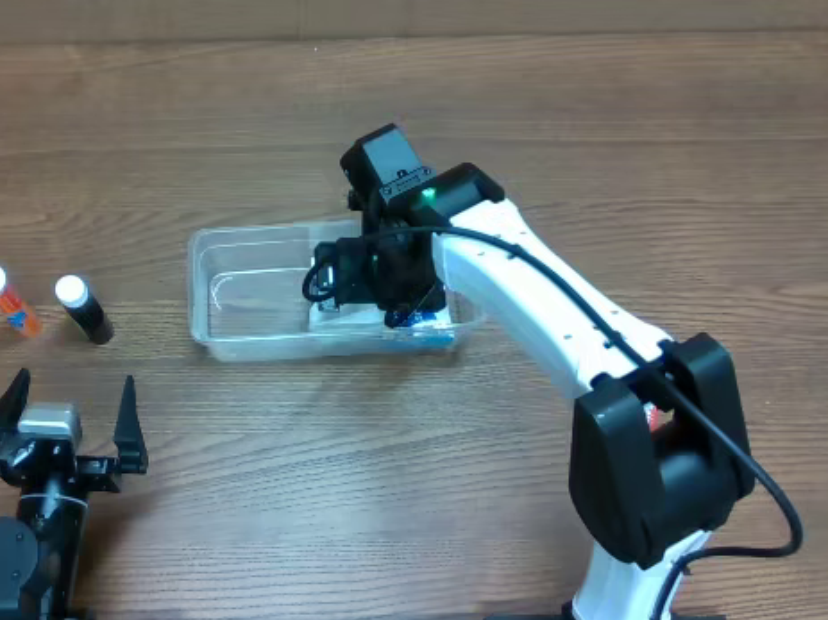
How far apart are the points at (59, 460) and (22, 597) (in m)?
0.150
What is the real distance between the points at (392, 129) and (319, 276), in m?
0.170
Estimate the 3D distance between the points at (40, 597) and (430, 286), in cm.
44.1
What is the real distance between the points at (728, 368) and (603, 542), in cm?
13.6
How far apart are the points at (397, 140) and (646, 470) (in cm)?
33.9
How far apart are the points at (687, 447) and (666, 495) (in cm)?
3.5
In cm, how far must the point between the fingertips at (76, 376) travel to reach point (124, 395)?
5.7
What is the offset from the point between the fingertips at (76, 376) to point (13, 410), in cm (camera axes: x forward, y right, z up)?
-0.6, -5.6, -3.1
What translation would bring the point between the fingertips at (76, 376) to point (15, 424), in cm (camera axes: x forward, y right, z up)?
-0.7, -5.4, -4.4
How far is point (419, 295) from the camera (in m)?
0.788
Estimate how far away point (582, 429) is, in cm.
47.3
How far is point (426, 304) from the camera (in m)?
0.794
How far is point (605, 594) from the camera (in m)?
0.614
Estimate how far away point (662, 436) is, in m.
0.506
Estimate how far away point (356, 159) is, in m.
0.701
